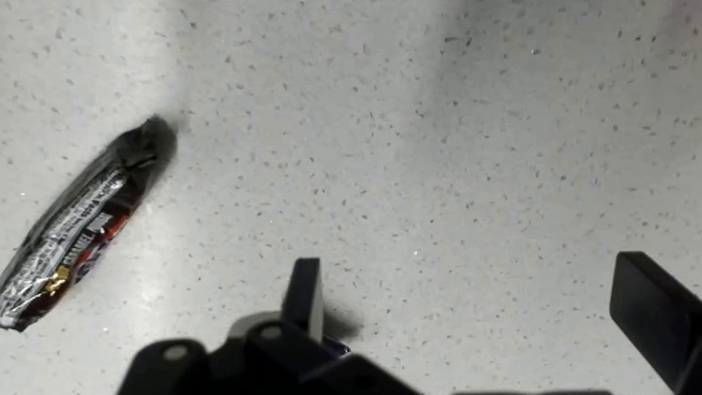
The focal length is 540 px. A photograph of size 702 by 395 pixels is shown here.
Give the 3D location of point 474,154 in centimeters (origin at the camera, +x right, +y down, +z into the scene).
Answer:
(6.0, -2.1, 26.6)

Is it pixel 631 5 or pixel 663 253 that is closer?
pixel 631 5

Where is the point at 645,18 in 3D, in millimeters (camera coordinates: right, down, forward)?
(129, -78, 239)

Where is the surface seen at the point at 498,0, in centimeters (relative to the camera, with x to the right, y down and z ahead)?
(6.3, -8.4, 23.6)

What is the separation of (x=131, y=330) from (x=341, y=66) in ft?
0.627

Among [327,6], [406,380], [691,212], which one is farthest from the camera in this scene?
[406,380]

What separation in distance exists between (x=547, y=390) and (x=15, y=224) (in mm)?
318

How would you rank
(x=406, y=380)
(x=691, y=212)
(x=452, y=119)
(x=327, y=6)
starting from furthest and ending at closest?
(x=406, y=380) → (x=691, y=212) → (x=452, y=119) → (x=327, y=6)

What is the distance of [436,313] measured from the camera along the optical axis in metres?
0.308

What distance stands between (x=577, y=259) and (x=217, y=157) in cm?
19.8

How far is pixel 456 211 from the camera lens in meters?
0.279

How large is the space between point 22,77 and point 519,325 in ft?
0.930

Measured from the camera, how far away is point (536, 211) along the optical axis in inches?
11.03

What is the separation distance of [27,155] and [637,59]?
0.287m

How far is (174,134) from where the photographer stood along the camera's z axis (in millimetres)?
260

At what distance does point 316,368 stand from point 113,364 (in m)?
0.269

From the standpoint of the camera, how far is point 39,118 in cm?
25.7

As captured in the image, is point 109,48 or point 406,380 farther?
point 406,380

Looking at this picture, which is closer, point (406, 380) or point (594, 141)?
point (594, 141)

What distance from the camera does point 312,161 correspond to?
0.875ft

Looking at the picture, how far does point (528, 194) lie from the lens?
10.86 inches

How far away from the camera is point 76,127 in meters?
0.259

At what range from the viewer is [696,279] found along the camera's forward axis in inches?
11.81
